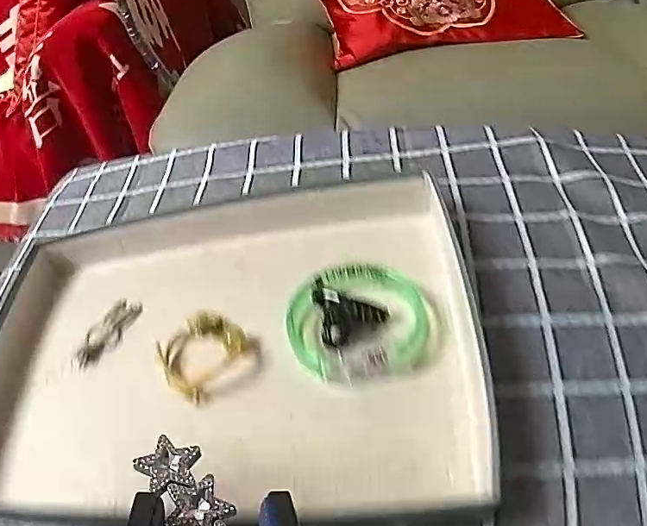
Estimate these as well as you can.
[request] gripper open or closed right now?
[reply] The gripper is open, with a gap between its two dark tips.
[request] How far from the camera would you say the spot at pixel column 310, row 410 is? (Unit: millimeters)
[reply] About 255 mm.
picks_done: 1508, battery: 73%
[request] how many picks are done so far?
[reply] 1508 picks are done.
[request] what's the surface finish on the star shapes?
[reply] sparkly, glittery
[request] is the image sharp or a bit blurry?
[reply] It's a bit blurry, with soft edges on the items.
